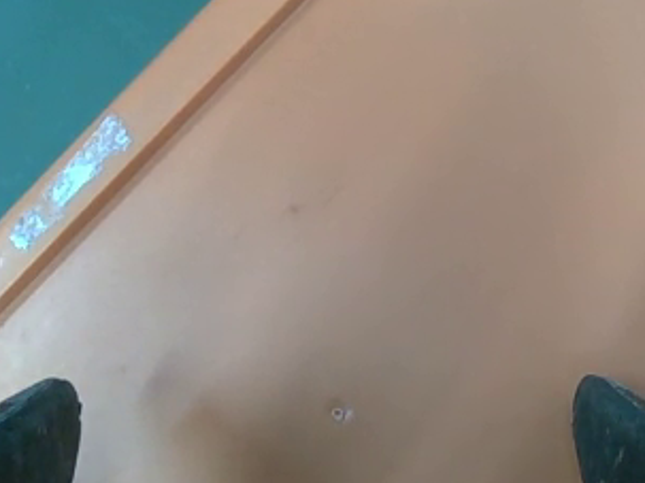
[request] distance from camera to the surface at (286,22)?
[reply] 0.177 metres.
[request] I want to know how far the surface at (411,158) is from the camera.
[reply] 0.166 metres.
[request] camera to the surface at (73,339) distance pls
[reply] 0.177 metres.
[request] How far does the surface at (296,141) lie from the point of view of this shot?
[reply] 0.172 metres.
